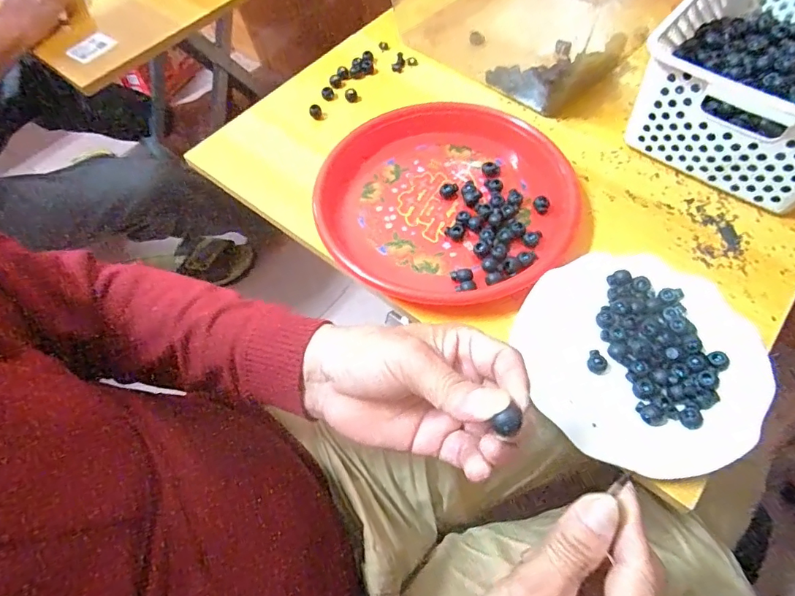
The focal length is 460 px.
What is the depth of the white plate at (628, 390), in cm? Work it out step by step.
Endpoints: (508, 341), (763, 343)
Physical size ≈ 20.4 cm
Size in pixels = √((763 − 508)² + (343 − 341)²) = 255 px
Depth = focal length × physical size / size in pixels = 460 × 20.4 / 255 = 36.8 cm
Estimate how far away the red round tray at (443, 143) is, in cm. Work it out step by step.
Endpoints: (312, 207), (589, 207)
Physical size ≈ 27.4 cm
Size in pixels = 589 − 312 = 277 px
Depth = focal length × physical size / size in pixels = 460 × 27.4 / 277 = 45.5 cm
